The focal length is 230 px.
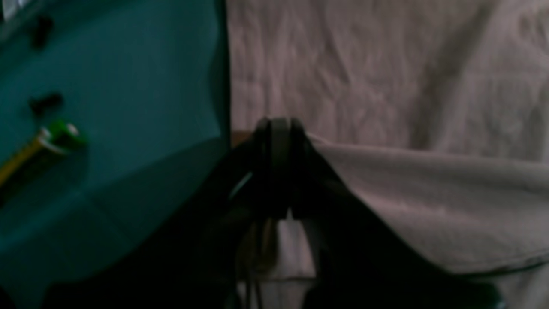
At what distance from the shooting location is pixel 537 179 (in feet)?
0.44

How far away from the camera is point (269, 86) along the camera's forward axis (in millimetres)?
132

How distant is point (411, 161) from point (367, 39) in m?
0.08

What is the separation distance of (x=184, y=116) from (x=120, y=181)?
0.05m

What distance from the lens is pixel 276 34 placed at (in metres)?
0.14

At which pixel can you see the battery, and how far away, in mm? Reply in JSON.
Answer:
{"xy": [39, 150], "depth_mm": 110}

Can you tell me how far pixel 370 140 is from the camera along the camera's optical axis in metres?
0.13

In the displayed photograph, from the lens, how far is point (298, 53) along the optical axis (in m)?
0.14

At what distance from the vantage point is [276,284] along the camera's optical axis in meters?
0.11

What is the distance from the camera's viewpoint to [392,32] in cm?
14.3

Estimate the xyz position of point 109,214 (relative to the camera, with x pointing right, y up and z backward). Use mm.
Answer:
(-87, -29, -118)

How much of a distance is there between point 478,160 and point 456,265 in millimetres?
61

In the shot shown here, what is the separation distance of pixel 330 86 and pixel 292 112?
2.8 cm

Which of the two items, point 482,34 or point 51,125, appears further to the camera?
point 482,34

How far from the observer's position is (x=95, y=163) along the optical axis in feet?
0.40

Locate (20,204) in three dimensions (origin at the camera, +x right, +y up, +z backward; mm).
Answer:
(-131, -24, -115)
